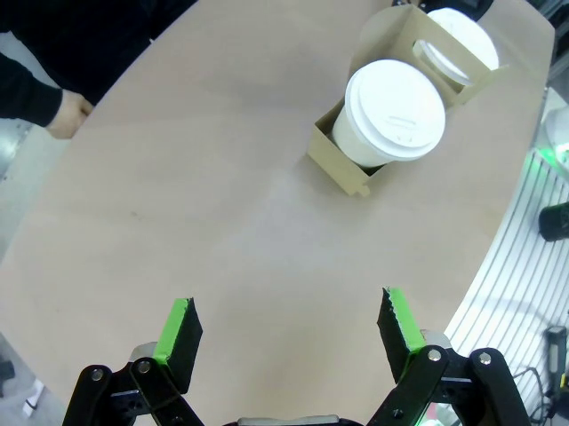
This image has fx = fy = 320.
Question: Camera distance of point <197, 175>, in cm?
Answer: 40.5 centimeters

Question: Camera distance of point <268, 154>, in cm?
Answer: 41.1 centimeters

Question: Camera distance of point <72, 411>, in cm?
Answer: 6.8 centimeters

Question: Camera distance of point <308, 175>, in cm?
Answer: 40.8 centimeters

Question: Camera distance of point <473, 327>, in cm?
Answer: 52.1 centimeters

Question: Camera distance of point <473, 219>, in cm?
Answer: 40.6 centimeters

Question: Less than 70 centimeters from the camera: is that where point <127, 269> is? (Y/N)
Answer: Y

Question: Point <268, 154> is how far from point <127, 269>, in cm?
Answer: 23.8 centimeters

